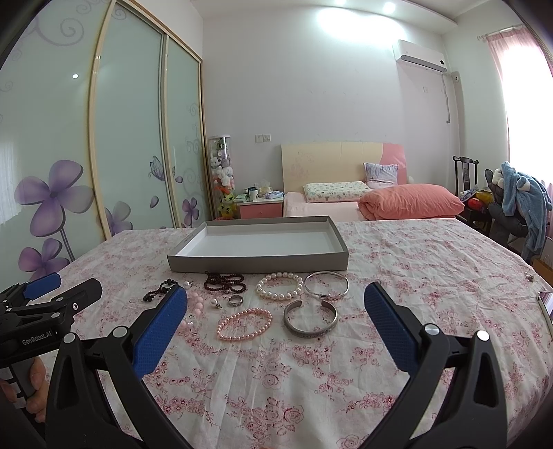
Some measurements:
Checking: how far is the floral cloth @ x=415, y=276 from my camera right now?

0.29m.

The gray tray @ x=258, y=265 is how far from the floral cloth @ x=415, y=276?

0.27m.

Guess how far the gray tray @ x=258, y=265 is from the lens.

0.35m.

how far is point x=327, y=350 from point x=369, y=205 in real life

1.44m.

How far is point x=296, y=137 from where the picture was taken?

2.23m.

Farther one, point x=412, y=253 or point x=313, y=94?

Point x=313, y=94.

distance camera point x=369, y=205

1.46m.

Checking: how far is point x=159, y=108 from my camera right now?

1.35m.

